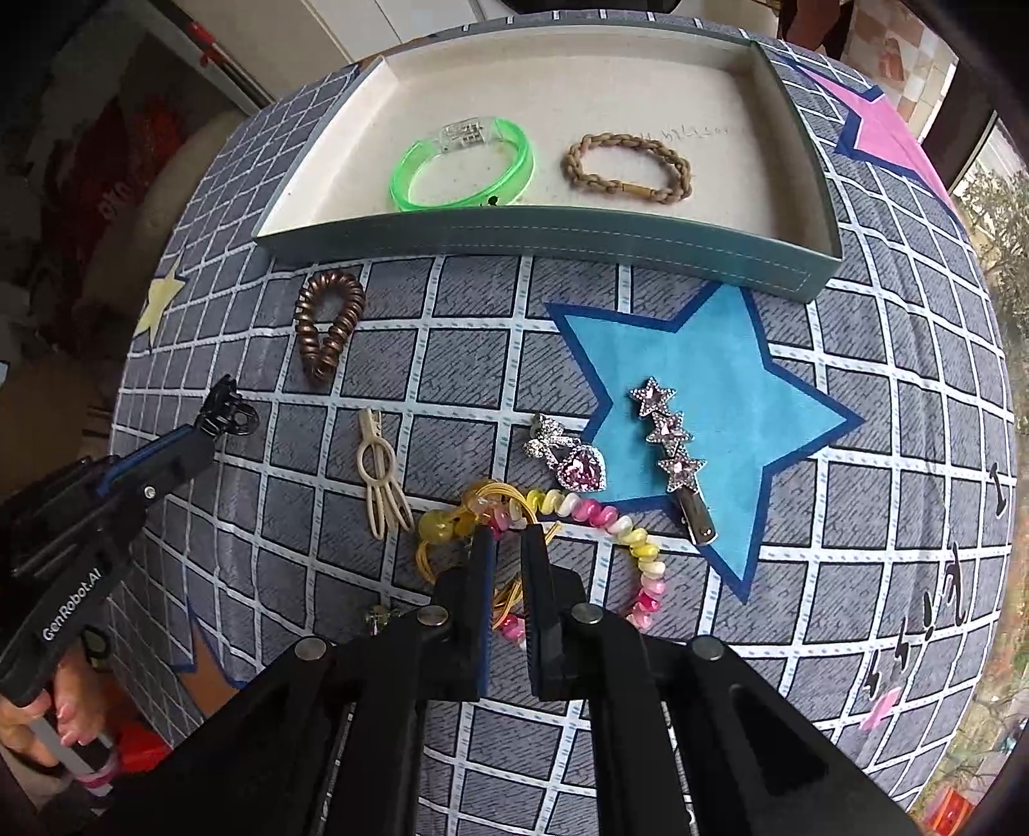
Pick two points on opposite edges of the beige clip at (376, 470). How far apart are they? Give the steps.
Actual span ≈ 5.2 cm
Endpoints: (359, 411), (393, 529)
Span in the image = √((393 - 359)² + (529 - 411)²) = 123 px
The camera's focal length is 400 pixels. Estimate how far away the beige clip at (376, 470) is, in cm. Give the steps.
Depth = focal length × actual span / span in the image = 400 × 5.2 / 123 = 16.9 cm
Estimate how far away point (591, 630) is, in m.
0.070
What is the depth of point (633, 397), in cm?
13.9
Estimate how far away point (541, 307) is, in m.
0.156
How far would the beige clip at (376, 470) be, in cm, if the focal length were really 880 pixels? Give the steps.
Depth = focal length × actual span / span in the image = 880 × 5.2 / 123 = 37.2 cm
